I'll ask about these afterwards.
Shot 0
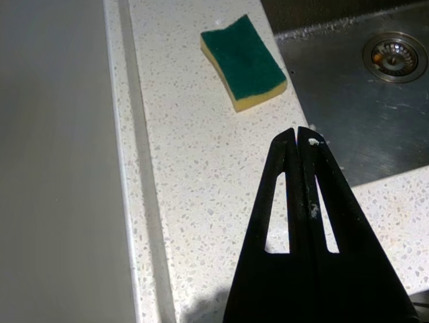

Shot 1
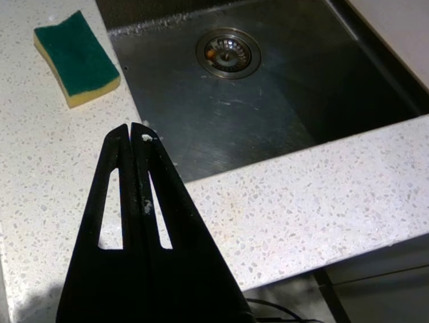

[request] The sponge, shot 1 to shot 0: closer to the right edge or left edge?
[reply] right edge
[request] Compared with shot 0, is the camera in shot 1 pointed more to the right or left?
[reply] right
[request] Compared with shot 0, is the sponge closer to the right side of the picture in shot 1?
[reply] no
